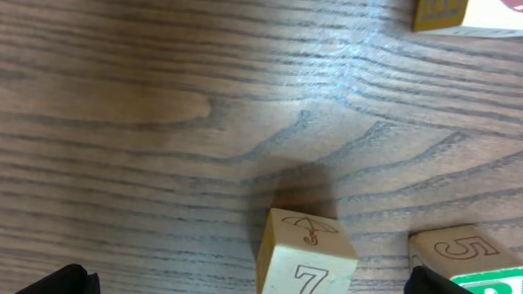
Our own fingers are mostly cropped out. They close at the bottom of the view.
Query: Report fingertip-to-green-R cube at (478,272) range. I need it in meters. Roughly is fine. Format: JSON
Result: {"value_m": 0.09}
Query: How close are the fingertips to the tan cube at (308,264), distance-wise in meters? Roughly is fine. Format: JSON
Result: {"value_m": 0.03}
